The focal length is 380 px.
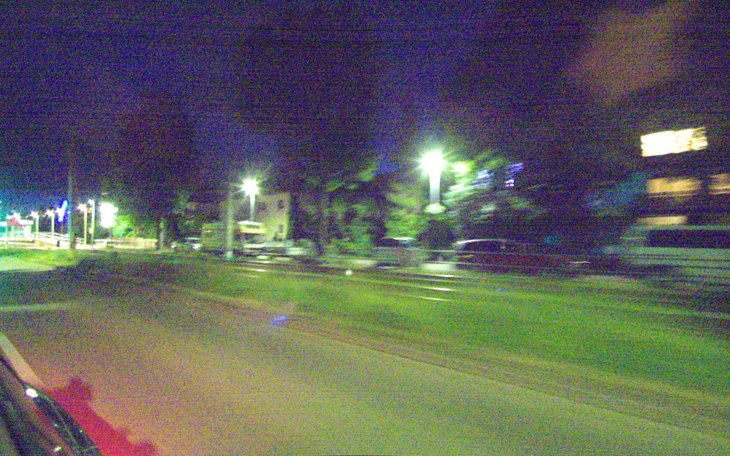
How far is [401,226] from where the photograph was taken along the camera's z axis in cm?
2691

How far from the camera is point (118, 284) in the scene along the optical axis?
10.6 metres

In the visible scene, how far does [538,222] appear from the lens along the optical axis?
1967 centimetres

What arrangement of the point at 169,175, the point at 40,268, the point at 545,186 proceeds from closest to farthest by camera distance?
1. the point at 40,268
2. the point at 545,186
3. the point at 169,175

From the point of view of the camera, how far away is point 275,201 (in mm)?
46343

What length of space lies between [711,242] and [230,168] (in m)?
24.4

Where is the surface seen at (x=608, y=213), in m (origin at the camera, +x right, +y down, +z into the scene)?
(16.88, -0.85, 25.67)

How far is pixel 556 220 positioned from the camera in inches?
733

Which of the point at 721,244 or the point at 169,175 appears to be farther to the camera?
the point at 169,175

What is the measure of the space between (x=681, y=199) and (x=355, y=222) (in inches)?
815

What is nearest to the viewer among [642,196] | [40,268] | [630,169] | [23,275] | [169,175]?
[23,275]

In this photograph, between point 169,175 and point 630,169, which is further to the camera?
point 169,175

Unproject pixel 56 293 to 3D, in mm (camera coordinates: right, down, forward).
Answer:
(-7425, 1589, 9307)

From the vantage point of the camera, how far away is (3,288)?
10296 millimetres

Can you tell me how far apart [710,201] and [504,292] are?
68.4 feet

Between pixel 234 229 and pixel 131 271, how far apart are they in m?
14.6

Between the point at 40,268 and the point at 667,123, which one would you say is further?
the point at 667,123

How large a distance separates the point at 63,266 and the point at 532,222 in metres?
22.0

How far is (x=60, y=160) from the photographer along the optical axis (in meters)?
21.1

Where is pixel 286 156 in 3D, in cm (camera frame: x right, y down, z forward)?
(-403, -379, 2099)

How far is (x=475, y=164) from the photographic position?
873 inches

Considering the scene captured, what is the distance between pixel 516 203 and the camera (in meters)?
20.2

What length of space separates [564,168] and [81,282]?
68.8ft
